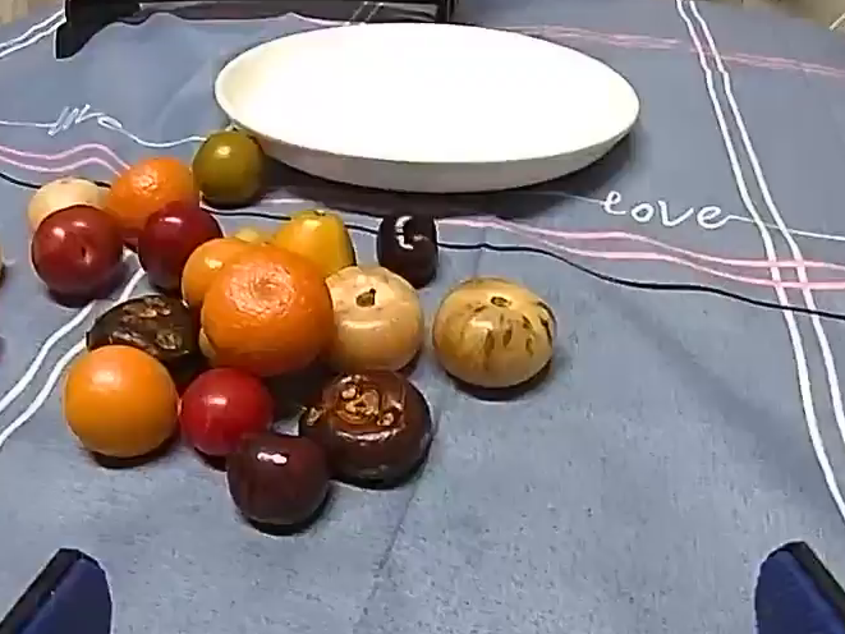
**Question:** what depth is the white plate at
Roughly is fine.
**Answer:** The z-distance from the camera to the white plate is 20 inches.

**Question:** Depth to the tan round fruit seen at (491,334), please. Roughly is fine.
**Answer:** Along the camera's viewing axis, the tan round fruit seen at (491,334) is 11 inches out.

**Question:** Is the width of the tan round fruit seen at (491,334) above 1 inch? Write 1 for yes and 0 for no.
**Answer:** 1

